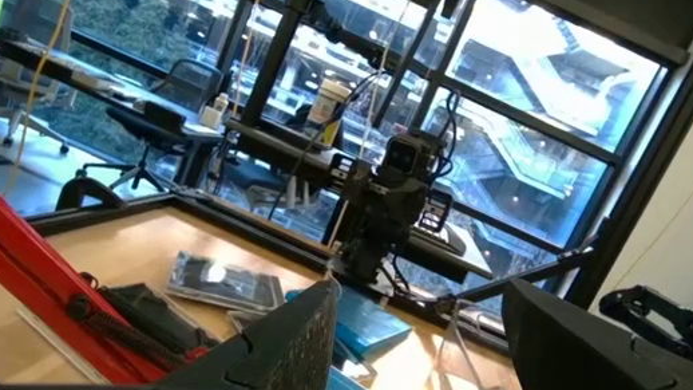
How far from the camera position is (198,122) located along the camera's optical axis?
91.40 inches

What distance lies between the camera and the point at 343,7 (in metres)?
3.37

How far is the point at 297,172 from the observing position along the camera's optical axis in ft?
3.76

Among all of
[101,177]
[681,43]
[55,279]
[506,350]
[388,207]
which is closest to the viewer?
[55,279]

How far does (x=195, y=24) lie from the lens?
3509mm

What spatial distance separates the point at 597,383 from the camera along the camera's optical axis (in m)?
0.06

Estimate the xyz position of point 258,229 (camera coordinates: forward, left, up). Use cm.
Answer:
(83.8, 16.6, -6.7)

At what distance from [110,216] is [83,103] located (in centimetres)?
324.2

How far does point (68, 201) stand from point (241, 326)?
342 millimetres

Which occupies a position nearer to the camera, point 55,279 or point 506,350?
point 55,279

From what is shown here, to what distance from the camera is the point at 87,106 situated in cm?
336.9

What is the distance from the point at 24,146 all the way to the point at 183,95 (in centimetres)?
113.3

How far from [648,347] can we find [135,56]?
4.04 metres

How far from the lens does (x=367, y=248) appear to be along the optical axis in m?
0.76

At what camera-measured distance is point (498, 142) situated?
3.26 meters

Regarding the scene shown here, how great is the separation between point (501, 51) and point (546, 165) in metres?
0.92

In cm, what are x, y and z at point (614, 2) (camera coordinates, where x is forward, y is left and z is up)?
(261.7, -165.7, 119.0)

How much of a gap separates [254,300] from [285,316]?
19.97 inches

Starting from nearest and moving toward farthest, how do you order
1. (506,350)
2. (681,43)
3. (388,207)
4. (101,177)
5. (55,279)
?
(55,279), (388,207), (506,350), (681,43), (101,177)

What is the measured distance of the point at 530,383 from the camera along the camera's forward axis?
3.32 inches

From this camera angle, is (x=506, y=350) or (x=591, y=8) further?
(x=591, y=8)

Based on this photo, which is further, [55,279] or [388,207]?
[388,207]

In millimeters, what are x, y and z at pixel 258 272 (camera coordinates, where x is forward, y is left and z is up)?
(672, 134, -120)
